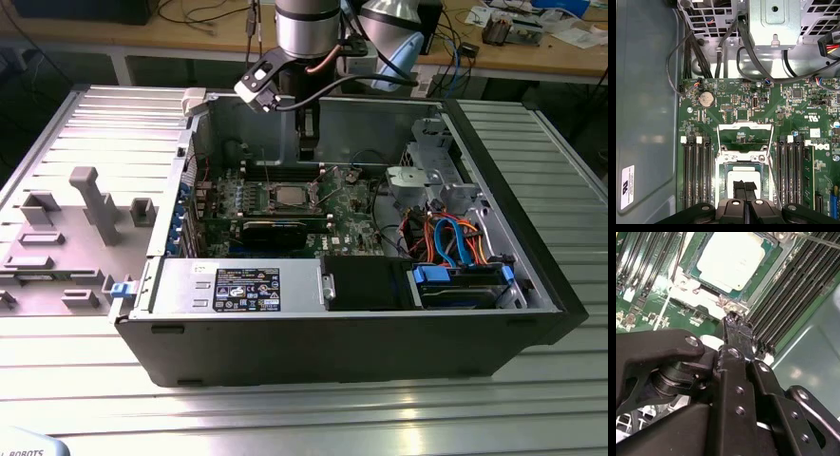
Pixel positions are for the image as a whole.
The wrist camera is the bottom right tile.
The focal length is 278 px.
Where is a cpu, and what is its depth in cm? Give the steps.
Position in the image: (730, 255)
Edge pixels: (707, 243), (755, 272)
Size in the image = sqrt((755 - 707)**2 + (272 - 243)**2) = 56 px
Physical size ~ 4.3 cm
Distance = focal length * physical size / size in the image = 278 * 4.3 / 56 = 21.3 cm
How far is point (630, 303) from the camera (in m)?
0.242
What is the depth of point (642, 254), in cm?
21.4
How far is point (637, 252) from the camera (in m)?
0.213
